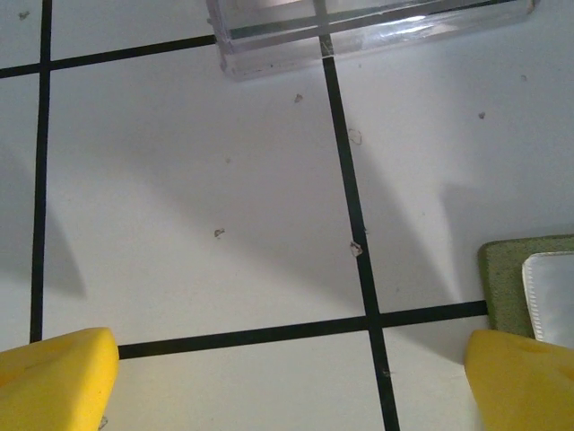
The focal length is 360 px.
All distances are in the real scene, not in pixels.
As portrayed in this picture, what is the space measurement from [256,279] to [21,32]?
4.99 inches

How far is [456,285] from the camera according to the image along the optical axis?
10.0cm

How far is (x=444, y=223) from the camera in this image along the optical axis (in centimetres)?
10.4

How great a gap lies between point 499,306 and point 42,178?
146 millimetres

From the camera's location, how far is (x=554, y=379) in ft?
0.22

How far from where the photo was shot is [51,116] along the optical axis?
121 mm

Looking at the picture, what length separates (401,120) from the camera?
112 millimetres

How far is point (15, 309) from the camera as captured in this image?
0.11 metres

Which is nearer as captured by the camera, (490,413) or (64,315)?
(490,413)

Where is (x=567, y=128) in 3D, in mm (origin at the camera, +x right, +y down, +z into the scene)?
(86, -27, 107)

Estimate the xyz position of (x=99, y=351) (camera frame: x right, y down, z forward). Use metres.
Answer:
(-0.046, 0.033, 0.086)

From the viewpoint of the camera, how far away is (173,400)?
0.10 metres

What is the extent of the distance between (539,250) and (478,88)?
5.3cm

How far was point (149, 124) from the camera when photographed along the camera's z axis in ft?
0.39

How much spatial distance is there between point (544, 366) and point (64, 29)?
6.94 inches

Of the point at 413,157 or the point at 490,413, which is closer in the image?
the point at 490,413
